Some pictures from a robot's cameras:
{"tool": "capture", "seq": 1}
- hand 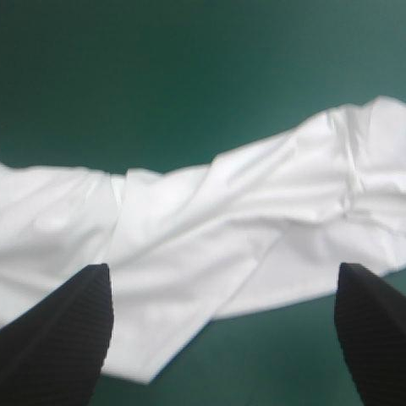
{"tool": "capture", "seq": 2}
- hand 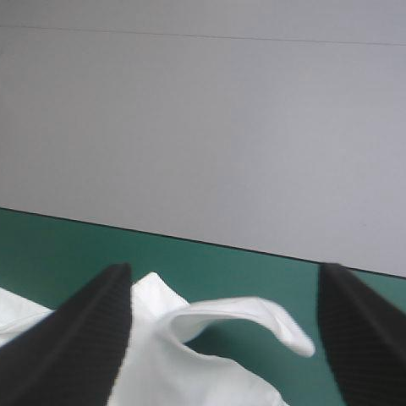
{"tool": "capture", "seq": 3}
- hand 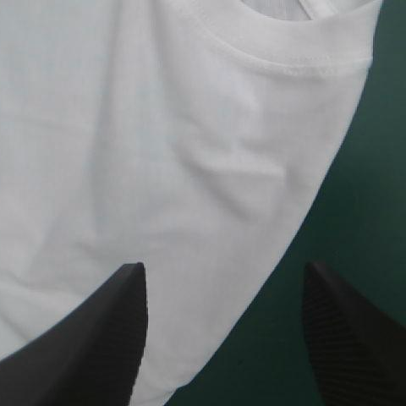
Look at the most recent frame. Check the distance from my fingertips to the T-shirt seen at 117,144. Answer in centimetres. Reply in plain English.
Estimated at 11.7 cm.
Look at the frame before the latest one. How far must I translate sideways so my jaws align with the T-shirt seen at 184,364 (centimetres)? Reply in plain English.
Around 2.5 cm to the left.
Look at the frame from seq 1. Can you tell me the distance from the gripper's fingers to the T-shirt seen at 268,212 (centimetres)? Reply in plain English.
The fingertips are 22.2 cm from the T-shirt seen at 268,212.
